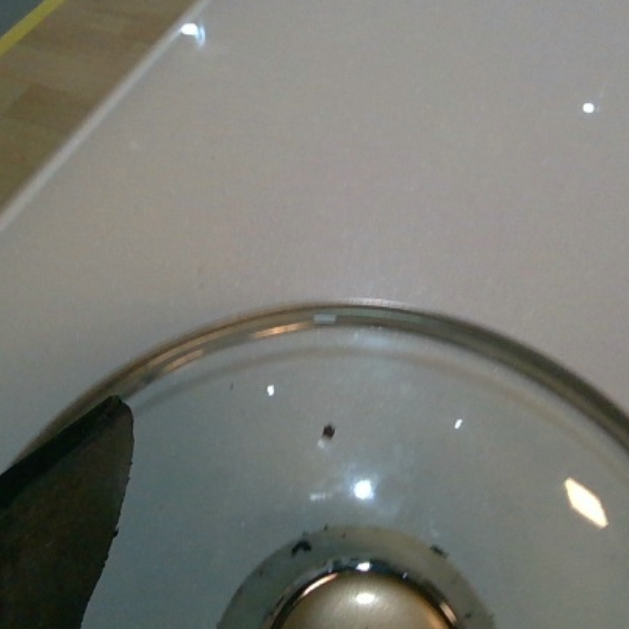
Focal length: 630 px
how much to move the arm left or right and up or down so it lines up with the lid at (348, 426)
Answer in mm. left 3 mm, down 77 mm
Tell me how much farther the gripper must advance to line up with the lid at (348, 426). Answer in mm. 85 mm
